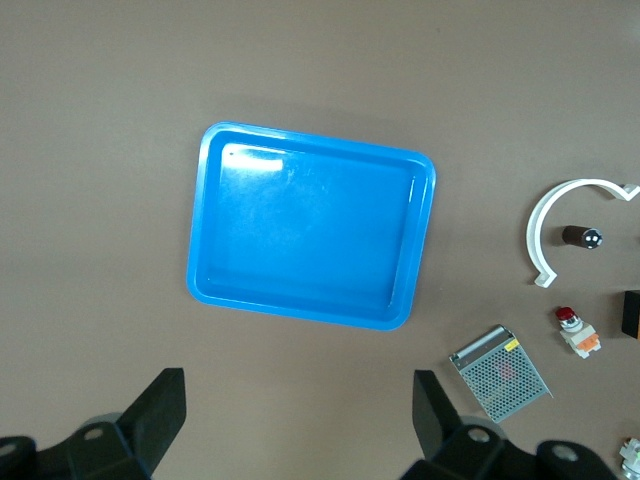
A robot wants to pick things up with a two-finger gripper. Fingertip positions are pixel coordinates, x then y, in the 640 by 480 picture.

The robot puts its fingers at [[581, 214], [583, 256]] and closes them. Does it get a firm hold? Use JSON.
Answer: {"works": true}

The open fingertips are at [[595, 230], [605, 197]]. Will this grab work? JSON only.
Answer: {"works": false, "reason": "finger_hits_object"}

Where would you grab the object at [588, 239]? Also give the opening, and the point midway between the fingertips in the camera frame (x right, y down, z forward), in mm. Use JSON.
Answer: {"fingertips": [[574, 252], [583, 219]], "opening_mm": 49, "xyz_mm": [380, -12, 572]}

